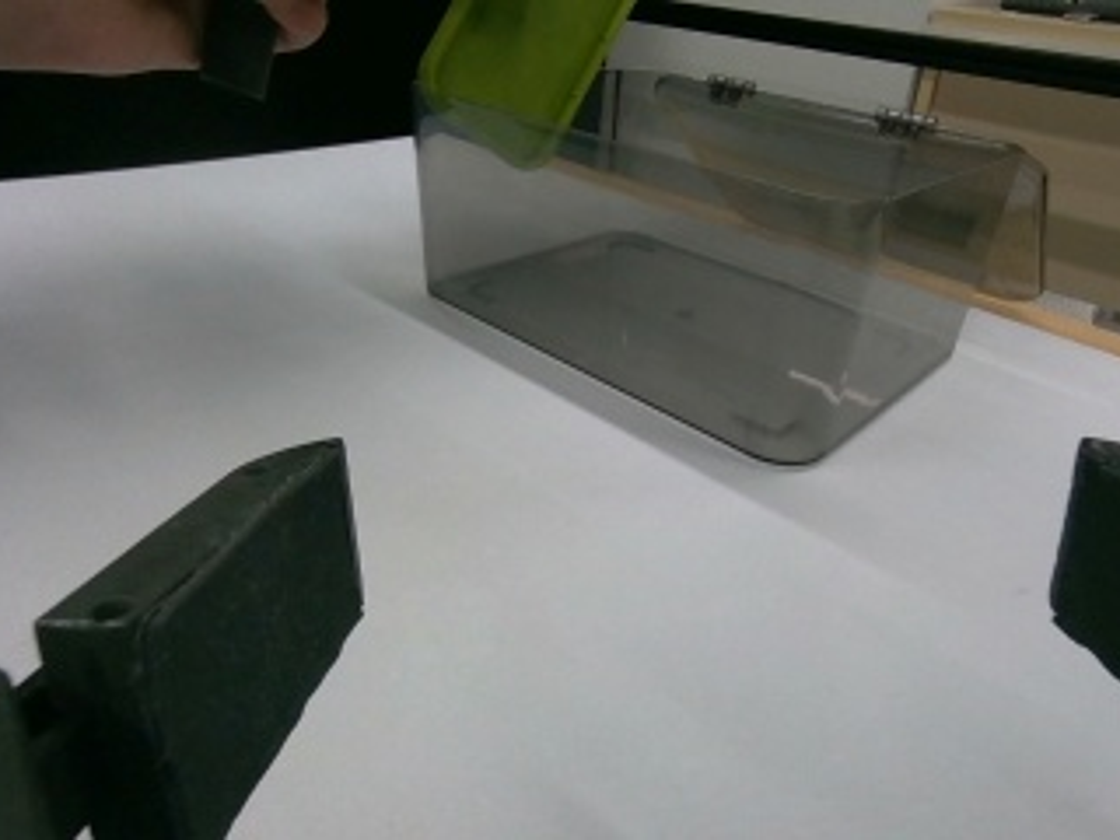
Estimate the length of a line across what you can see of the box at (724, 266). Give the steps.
Actual size ≈ 25.2 cm
Edge pixels: (420, 203), (961, 315)
Size in the image = √((961 - 420)² + (315 - 203)²) = 552 px
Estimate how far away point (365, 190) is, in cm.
52.5
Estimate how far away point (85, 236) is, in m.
0.42
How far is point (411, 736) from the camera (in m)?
0.17
